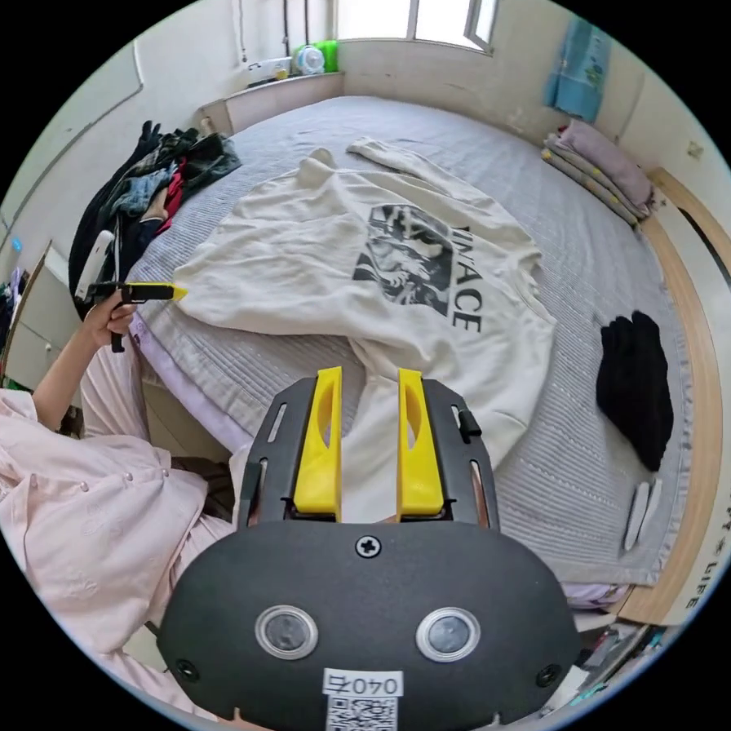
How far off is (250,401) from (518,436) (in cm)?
32.2

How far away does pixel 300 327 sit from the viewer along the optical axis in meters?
0.268

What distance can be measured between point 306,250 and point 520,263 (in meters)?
0.367

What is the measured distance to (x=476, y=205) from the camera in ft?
1.236

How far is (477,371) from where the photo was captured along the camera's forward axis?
0.253m

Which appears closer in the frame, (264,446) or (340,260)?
(264,446)

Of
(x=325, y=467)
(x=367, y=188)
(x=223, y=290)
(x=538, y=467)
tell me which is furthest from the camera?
(x=367, y=188)

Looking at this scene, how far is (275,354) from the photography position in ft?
0.882

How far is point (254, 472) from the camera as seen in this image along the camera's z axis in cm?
6.5

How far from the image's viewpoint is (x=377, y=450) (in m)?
0.230

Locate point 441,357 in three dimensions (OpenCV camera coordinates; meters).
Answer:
(0.090, -0.009, 0.260)

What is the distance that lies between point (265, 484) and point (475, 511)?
0.211 ft

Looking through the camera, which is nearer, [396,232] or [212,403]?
[212,403]

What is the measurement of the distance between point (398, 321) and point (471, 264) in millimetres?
175

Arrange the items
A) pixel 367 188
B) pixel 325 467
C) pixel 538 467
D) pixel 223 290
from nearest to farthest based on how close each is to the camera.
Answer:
pixel 325 467, pixel 538 467, pixel 223 290, pixel 367 188

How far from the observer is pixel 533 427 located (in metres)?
0.237

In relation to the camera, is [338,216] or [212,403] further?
[338,216]

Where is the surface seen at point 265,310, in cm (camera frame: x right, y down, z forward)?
(-13.2, -7.2, 28.0)

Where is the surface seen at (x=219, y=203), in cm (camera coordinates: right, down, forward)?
(-35.4, -38.7, 39.8)

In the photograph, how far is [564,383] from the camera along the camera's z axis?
256mm

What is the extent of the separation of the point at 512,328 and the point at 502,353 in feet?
0.164

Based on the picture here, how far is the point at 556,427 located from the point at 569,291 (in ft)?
0.911

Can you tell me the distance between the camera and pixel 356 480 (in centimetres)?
22.2
